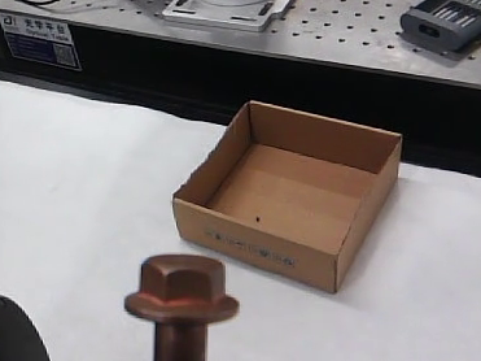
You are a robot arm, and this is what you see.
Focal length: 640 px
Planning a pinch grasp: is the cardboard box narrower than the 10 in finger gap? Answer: Yes
